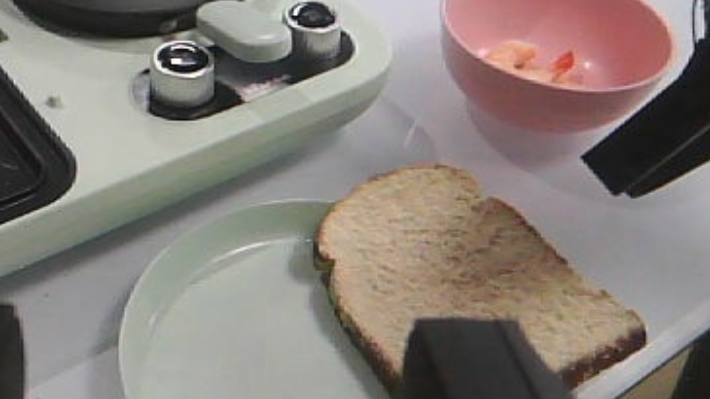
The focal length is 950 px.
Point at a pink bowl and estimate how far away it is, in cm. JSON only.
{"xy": [555, 8], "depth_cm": 62.0}
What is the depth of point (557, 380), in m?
0.099
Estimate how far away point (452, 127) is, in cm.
58.3
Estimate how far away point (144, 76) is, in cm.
50.1
